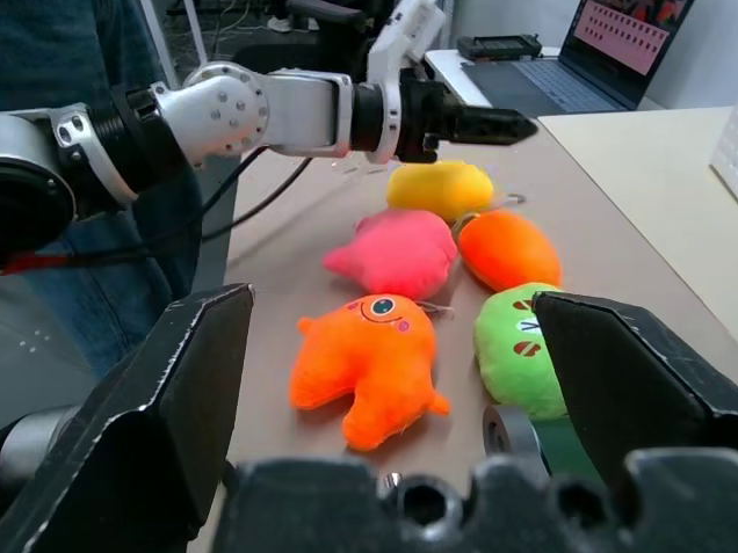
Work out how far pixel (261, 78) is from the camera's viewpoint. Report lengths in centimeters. About 29.5 cm.
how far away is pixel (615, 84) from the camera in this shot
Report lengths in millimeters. About 881 mm.
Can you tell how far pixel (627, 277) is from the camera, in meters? About 0.389 m.
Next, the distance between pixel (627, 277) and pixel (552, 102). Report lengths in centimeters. About 60.6 cm.
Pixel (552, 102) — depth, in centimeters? About 87.8 cm.
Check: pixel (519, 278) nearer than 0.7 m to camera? Yes.
